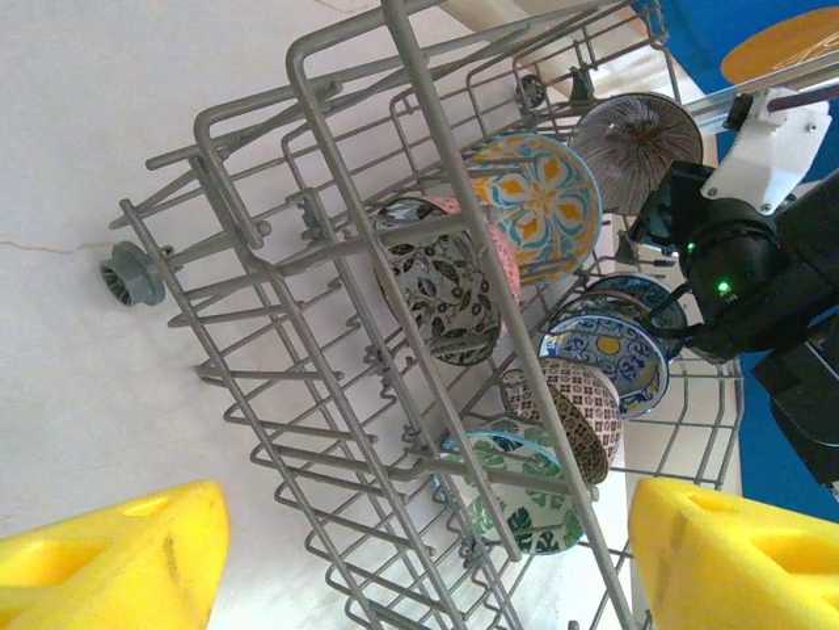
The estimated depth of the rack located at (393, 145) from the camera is forty-two centimetres.
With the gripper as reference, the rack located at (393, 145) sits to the left.
